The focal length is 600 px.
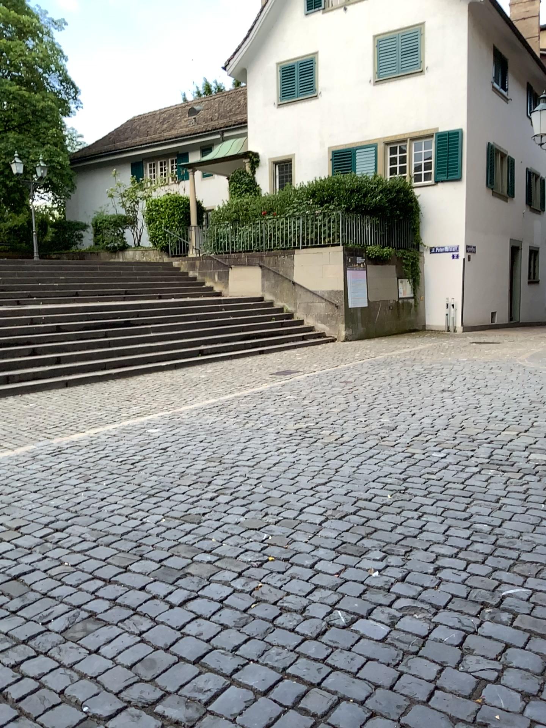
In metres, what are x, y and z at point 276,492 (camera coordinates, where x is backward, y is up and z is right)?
(-4.15, -0.89, 0.01)

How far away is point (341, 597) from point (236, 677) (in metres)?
0.68

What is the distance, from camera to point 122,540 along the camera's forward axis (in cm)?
350

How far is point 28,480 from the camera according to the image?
473 centimetres

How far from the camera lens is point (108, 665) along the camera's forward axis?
2334mm

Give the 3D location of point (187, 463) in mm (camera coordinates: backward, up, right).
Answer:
(-4953, -834, -709)

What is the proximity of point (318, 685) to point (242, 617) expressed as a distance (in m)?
0.56

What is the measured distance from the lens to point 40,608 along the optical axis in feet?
9.20

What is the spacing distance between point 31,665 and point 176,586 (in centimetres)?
74

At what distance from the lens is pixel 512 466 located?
4410 millimetres

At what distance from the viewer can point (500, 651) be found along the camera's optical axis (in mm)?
2307

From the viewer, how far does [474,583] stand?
2805mm

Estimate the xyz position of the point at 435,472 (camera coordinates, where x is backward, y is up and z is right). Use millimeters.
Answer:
(-4387, -801, 1169)

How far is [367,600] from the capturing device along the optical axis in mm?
2705

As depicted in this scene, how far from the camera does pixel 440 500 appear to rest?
3838 mm

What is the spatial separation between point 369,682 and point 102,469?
329 centimetres
